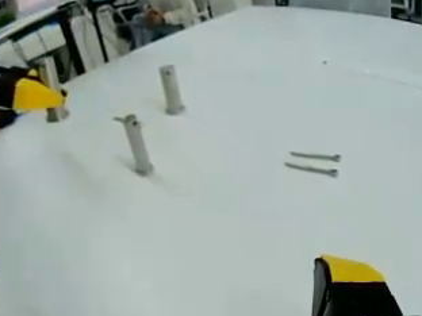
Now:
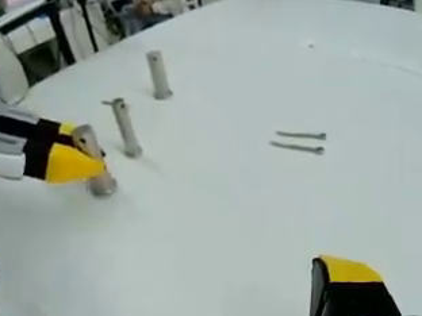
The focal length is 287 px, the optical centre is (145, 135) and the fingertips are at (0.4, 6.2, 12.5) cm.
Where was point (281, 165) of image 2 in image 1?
[293, 184]
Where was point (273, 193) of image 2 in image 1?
[286, 216]
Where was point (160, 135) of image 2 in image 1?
[171, 152]
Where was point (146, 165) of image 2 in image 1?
[156, 182]
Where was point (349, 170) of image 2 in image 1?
[361, 189]
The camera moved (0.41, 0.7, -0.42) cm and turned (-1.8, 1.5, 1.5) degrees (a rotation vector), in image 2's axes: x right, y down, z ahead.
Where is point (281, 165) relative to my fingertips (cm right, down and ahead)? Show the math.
In image 1: (293, 184)
Lens distortion: too large to triangulate
Depth ~ 23.3 cm
Right of the camera ~ 12.0 cm
Down from the camera ~ 2.6 cm
From the fingertips = (right, down, depth) - fingertips = (12.0, 2.6, 23.3) - (0.4, 6.2, 12.5) = (11.6, -3.6, 10.8) cm
Between the fingers? no
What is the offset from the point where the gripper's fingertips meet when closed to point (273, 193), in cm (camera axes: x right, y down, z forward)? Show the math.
In image 1: (286, 216)
Lens distortion: too large to triangulate
Depth ~ 21.0 cm
Right of the camera ~ 10.3 cm
Down from the camera ~ 4.6 cm
From the fingertips = (right, down, depth) - fingertips = (10.3, 4.6, 21.0) - (0.4, 6.2, 12.5) = (9.9, -1.6, 8.5) cm
Between the fingers? no
